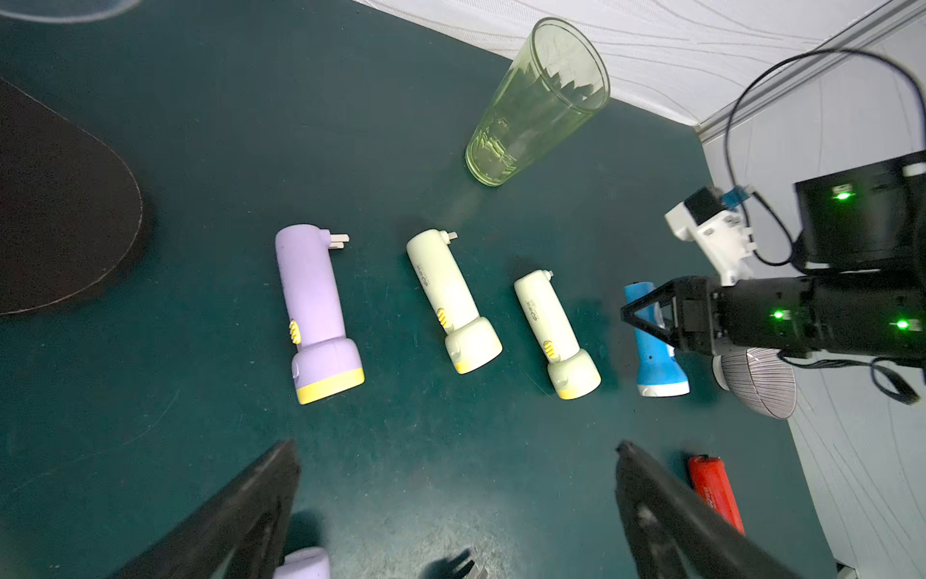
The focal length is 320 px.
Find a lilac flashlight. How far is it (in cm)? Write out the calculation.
Pixel: (326, 363)
Endpoints: (309, 224), (332, 394)
Size in pixels = √((332 − 309)² + (394 − 224)²) = 172 px
True size ≈ 11.8 cm
Depth = focal length × true size ÷ size in pixels = 320 × 11.8 ÷ 172 = 22.0 cm
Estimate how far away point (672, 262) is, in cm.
49.3
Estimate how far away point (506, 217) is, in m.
0.376
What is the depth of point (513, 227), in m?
0.377
